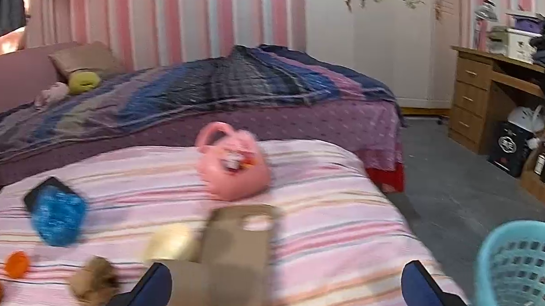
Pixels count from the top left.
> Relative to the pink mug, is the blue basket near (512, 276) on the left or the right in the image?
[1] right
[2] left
[1]
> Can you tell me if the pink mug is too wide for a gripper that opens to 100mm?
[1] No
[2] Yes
[1]
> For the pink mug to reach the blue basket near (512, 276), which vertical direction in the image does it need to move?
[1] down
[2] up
[1]
